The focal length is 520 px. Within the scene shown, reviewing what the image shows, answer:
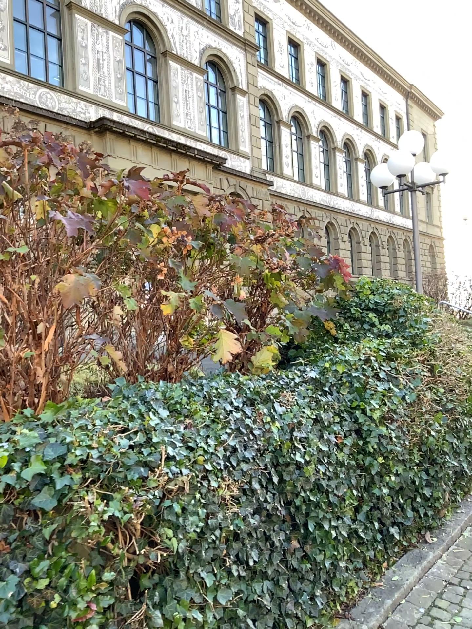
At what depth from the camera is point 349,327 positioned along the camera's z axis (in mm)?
4348

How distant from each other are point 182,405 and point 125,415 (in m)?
0.34

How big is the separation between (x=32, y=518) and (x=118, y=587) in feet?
1.18

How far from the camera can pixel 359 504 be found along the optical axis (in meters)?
3.05

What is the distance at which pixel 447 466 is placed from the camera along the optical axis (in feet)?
13.1

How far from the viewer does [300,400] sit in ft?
9.77

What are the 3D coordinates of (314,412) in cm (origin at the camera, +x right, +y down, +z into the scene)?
(45, 59, 295)

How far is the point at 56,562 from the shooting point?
5.25 feet

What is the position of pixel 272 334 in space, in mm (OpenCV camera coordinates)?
(251, 176, 3457)

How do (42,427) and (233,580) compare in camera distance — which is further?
(233,580)

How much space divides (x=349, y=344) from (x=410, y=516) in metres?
1.26

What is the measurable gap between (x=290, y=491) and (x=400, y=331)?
2.15 metres

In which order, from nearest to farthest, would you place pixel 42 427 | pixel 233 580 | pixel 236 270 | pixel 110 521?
pixel 110 521, pixel 42 427, pixel 233 580, pixel 236 270

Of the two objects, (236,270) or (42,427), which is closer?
(42,427)

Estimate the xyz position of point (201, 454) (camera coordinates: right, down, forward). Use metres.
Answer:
(-0.14, 0.60, 2.14)

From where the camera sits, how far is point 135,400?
2.28 meters

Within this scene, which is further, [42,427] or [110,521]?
[42,427]

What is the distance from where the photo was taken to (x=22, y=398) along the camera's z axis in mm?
2695

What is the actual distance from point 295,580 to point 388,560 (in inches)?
42.4

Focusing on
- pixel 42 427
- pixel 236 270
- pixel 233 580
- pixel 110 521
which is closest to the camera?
pixel 110 521

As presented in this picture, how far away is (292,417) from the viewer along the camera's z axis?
279cm

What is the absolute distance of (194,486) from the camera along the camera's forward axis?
201 centimetres

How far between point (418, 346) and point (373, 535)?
1602 millimetres
